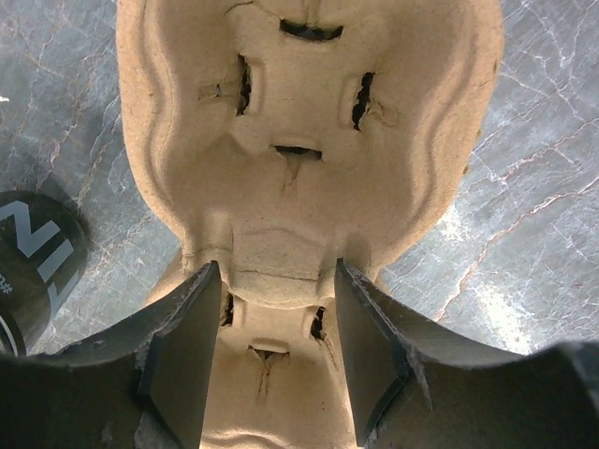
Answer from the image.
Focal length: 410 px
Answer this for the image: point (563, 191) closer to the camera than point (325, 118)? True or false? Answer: False
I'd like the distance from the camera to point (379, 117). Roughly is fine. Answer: Approximately 0.15 meters
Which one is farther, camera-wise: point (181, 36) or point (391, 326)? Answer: Point (181, 36)
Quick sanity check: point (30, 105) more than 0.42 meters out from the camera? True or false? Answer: False
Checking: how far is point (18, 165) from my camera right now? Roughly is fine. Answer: Approximately 0.22 meters
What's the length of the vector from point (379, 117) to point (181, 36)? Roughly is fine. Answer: Approximately 0.07 meters
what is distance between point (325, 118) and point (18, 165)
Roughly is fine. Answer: Approximately 0.18 meters
